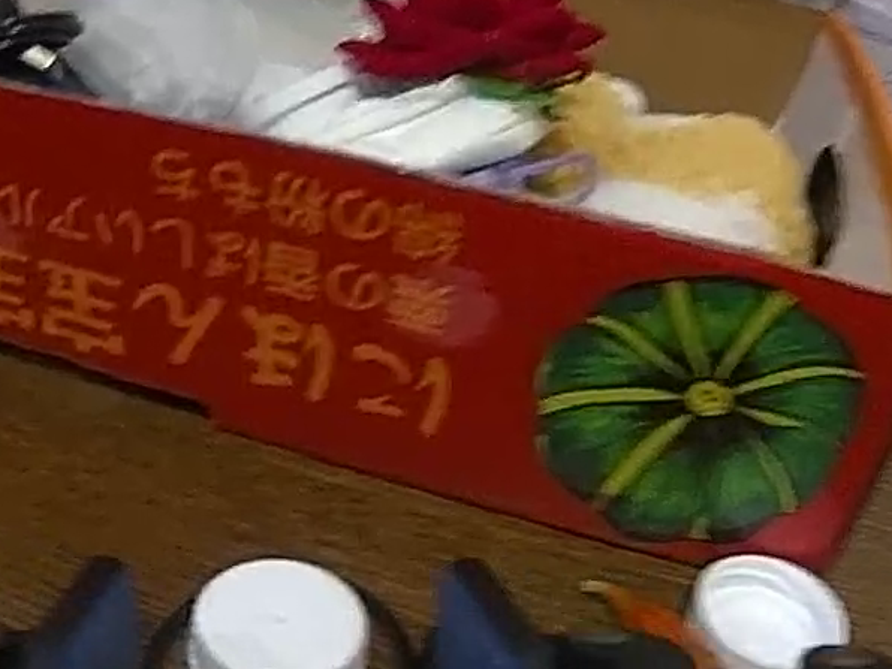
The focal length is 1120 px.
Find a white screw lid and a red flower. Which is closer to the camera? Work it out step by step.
White screw lid: at (282, 629), depth ~ 18.1 cm
Red flower: at (464, 8), depth ~ 24.7 cm
Depths: 18.1 < 24.7
Closer: white screw lid
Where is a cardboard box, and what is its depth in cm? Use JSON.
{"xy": [605, 379], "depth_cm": 19.7}
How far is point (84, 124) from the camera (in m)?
0.209
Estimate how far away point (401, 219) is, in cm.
19.5
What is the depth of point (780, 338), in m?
0.180
